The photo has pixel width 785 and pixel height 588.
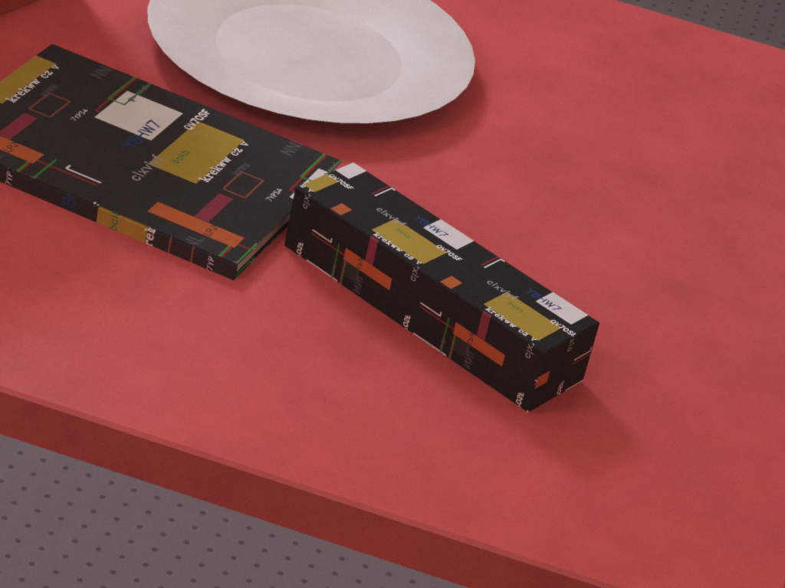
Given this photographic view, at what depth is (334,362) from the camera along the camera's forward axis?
1.25 metres

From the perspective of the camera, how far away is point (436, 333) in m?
1.27

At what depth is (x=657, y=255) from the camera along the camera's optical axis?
1.39 m

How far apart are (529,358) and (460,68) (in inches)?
12.61

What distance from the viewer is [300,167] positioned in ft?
4.51

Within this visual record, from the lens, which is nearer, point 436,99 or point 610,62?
point 436,99

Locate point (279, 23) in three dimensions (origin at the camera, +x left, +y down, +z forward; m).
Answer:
(0.072, -0.173, 1.521)

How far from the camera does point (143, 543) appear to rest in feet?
7.69

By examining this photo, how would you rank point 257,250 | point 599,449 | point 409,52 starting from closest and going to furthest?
point 599,449 → point 257,250 → point 409,52

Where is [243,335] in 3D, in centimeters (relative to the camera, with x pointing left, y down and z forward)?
(7.8, 2.2, 125.0)

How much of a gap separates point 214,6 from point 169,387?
0.39 m

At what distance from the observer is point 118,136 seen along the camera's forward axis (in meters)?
1.36

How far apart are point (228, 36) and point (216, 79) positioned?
0.07m

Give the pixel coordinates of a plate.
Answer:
(320, 54)

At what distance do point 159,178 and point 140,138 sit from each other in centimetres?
4.1

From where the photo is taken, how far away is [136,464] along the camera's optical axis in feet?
3.87

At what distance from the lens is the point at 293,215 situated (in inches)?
51.58
